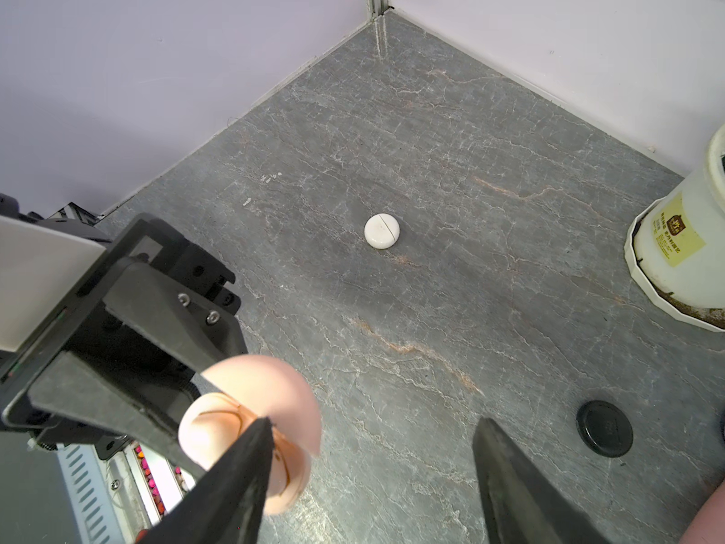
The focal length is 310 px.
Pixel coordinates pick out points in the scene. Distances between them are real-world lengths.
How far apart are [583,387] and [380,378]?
0.23 metres

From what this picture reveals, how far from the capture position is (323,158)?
515 mm

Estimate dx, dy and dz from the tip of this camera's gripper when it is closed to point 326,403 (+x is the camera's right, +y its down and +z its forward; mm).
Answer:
(-44, 100, 278)

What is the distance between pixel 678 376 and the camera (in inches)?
12.87

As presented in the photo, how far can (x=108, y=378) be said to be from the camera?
0.411 feet

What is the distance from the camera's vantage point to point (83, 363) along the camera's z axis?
4.95 inches

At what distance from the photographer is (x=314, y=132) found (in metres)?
0.54

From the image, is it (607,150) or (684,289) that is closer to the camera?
(684,289)

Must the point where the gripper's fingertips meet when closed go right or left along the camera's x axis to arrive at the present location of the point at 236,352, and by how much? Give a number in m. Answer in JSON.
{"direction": "left", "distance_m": 0.066}

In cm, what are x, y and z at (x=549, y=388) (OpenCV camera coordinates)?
(21.2, 12.3, 34.3)

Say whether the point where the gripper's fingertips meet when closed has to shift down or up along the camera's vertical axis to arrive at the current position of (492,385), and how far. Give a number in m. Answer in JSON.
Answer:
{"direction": "down", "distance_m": 0.075}

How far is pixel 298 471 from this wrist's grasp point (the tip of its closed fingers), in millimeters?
30

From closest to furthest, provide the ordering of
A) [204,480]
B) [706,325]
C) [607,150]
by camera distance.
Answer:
[204,480], [706,325], [607,150]

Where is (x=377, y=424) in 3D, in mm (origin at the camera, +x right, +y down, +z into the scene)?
(19, 164, 358)

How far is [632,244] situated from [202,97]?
0.71 meters

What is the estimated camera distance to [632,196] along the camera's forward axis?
1.338 ft

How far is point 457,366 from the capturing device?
366 millimetres

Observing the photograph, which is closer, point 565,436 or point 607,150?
point 565,436

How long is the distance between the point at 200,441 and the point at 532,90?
62.5 centimetres

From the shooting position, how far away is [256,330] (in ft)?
1.39

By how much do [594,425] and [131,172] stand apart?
2.508 feet

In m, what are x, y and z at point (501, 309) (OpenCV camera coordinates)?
(0.177, 0.044, 0.381)

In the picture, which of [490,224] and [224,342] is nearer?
[224,342]

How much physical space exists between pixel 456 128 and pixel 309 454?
1.672 ft

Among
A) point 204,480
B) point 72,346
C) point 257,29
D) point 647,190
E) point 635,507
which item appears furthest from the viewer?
point 257,29

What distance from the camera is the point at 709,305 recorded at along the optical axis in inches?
12.91

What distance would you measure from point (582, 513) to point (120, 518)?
1.635 ft
